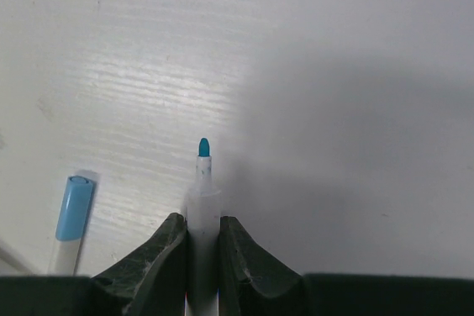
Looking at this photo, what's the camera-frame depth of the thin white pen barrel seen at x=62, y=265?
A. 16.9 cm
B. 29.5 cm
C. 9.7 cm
A.
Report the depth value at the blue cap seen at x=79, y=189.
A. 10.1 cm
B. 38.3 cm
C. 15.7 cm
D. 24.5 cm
C.
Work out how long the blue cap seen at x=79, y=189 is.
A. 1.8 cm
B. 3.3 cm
B.
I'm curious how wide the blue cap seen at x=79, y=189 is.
1.3 cm
